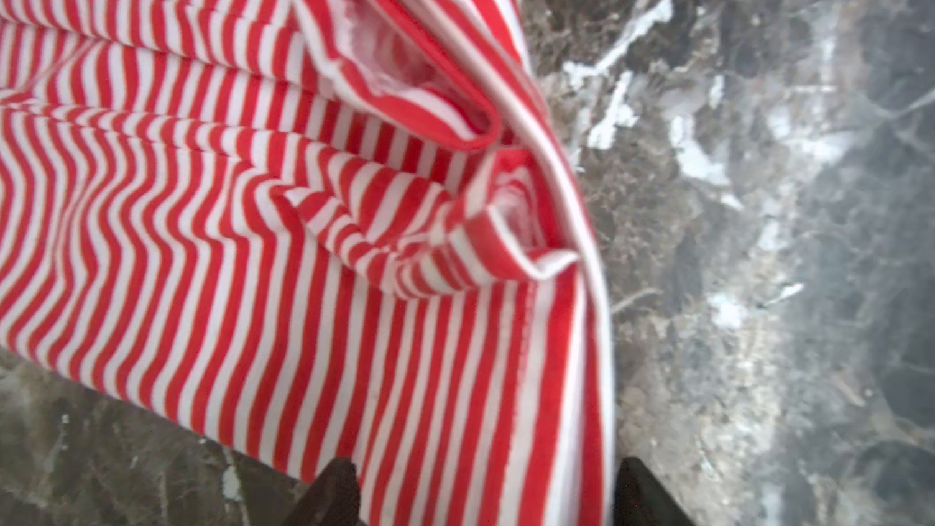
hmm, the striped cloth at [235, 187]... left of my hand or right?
Left
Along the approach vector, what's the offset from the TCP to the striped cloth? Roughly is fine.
About 56 millimeters
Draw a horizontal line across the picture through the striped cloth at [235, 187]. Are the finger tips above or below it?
Below
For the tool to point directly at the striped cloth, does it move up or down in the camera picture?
Up
